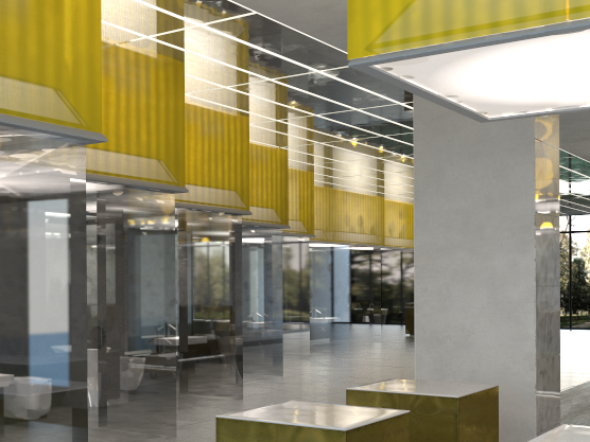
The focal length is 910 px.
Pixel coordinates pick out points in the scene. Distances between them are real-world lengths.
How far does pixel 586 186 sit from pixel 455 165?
79.2ft

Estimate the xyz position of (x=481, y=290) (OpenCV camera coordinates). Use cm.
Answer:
(250, 101, 1390)

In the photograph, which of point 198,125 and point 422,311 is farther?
point 198,125

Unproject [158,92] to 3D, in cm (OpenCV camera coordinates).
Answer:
(-203, -195, 1386)

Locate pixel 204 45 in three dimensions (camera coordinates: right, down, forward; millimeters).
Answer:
(-1316, -2568, 13572)

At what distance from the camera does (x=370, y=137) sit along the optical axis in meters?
23.2

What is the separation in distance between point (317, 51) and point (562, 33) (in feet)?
24.9

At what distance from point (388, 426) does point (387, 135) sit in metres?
14.5

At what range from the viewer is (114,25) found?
12.3 metres

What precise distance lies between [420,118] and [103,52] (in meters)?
4.78

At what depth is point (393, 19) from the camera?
24.6 feet

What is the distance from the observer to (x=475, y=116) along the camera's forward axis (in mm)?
10274

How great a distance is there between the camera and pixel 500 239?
1383 centimetres

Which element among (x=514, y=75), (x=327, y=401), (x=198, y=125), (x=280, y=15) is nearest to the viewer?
(x=514, y=75)

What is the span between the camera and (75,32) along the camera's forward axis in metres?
8.79

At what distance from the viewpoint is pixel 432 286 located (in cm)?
1419

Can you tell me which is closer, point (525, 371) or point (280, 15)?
point (280, 15)

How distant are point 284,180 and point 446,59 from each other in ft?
54.9

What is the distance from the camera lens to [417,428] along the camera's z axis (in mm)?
10953

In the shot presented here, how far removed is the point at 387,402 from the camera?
11119 mm

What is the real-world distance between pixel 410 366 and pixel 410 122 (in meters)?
9.27

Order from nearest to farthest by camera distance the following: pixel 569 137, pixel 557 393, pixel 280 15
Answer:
pixel 280 15
pixel 557 393
pixel 569 137

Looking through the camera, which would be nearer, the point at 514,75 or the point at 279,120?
the point at 514,75
